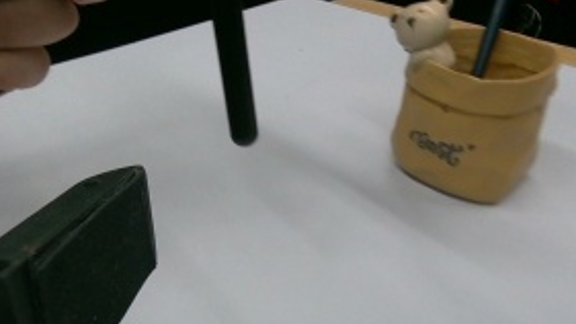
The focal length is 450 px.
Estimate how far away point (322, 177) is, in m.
0.281
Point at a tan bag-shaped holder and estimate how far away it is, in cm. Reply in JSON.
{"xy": [464, 140], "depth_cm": 23.0}
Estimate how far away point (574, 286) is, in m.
0.203
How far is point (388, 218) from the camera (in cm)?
24.6
